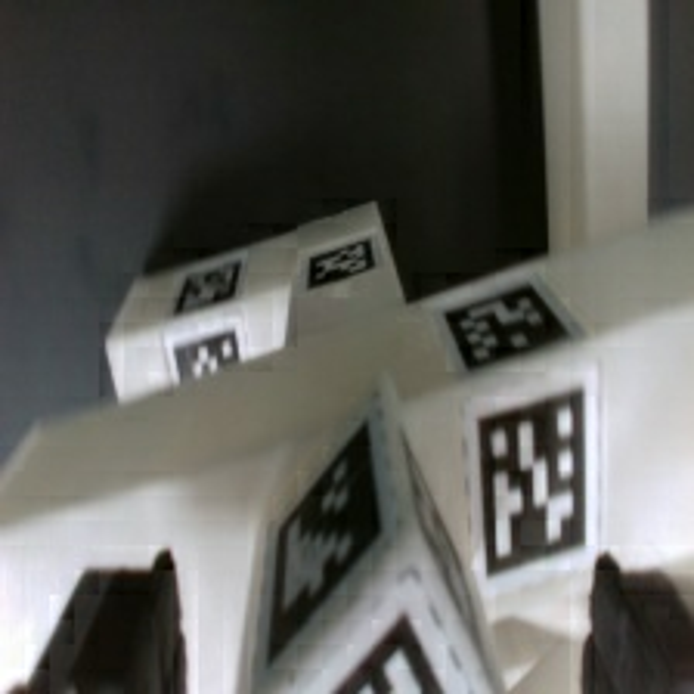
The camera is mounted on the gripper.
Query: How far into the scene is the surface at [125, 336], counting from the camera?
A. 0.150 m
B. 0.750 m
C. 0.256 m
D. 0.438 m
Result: A.
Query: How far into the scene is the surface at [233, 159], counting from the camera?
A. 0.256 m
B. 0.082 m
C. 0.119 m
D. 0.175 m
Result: D.
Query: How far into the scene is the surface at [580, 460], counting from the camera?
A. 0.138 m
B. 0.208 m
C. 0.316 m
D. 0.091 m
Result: D.
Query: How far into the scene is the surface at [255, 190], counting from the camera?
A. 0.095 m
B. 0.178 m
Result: B.
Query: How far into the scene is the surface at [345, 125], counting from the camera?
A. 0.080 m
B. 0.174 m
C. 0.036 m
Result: B.
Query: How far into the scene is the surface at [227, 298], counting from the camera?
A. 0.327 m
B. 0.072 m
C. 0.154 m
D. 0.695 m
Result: C.
